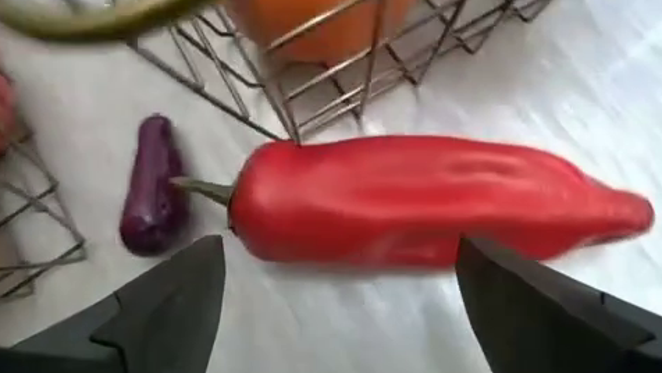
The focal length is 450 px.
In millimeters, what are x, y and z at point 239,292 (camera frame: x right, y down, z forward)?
(-34, 40, 167)

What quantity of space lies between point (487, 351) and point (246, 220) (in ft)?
0.250

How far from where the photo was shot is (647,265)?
16.4 centimetres

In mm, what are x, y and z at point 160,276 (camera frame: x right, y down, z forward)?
(-31, 16, 80)

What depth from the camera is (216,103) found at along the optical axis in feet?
0.602

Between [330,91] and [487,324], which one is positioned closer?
[487,324]

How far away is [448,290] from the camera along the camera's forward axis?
164mm

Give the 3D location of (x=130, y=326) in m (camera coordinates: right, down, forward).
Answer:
(-0.029, 0.020, 0.062)

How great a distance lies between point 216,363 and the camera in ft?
0.526

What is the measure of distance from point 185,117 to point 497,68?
130 millimetres

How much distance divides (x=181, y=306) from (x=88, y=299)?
0.117 meters

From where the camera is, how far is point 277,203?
138 mm

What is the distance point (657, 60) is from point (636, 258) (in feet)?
0.262

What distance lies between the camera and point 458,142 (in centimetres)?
15.1

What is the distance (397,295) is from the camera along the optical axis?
0.540 ft

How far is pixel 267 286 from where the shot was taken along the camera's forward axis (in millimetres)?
167

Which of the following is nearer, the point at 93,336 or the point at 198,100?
the point at 93,336

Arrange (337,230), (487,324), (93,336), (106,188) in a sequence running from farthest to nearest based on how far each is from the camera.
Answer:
(106,188) → (337,230) → (487,324) → (93,336)

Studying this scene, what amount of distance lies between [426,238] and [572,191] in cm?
4.7

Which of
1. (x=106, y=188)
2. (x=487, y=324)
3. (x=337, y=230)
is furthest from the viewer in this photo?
(x=106, y=188)

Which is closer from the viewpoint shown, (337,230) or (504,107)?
(337,230)

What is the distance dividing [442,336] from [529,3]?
0.140m

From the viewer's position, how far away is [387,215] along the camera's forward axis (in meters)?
0.143
